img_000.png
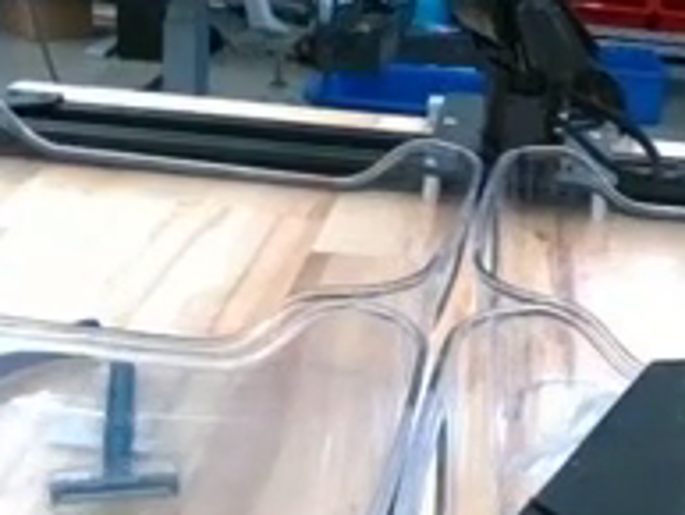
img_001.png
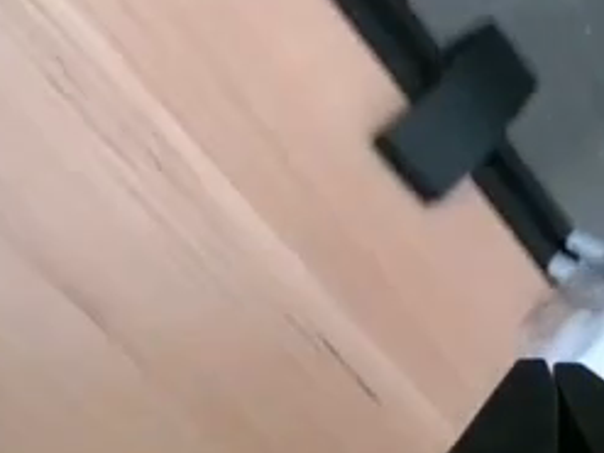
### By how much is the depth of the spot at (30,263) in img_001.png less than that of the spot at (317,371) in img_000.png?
19.6 centimetres

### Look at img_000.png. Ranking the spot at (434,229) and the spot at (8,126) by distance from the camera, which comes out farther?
The spot at (8,126)

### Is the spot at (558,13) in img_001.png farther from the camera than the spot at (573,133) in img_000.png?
Yes

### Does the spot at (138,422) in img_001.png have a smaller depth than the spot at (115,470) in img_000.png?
Yes

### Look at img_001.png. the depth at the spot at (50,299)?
18.3 centimetres

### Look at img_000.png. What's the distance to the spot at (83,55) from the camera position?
386.8 centimetres

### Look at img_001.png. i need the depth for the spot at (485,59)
22.8 centimetres

